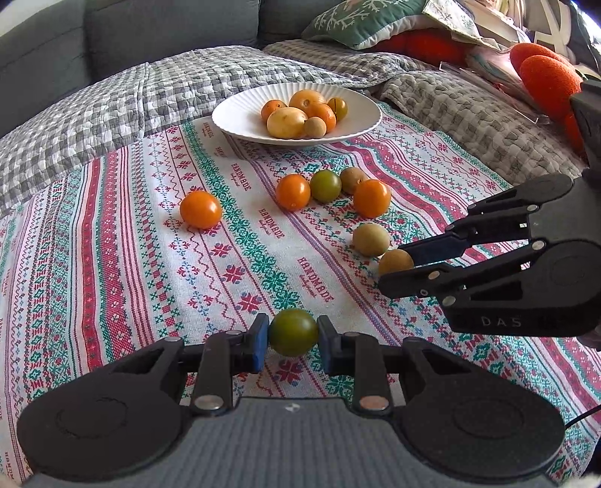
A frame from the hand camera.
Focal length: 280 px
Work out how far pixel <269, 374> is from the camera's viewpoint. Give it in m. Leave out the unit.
0.157

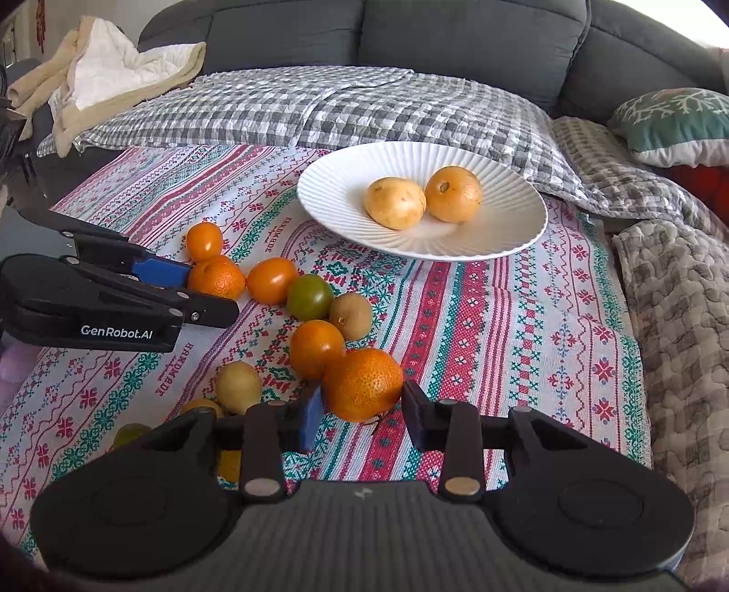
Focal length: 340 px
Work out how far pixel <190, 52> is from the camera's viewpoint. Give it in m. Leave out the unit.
0.823

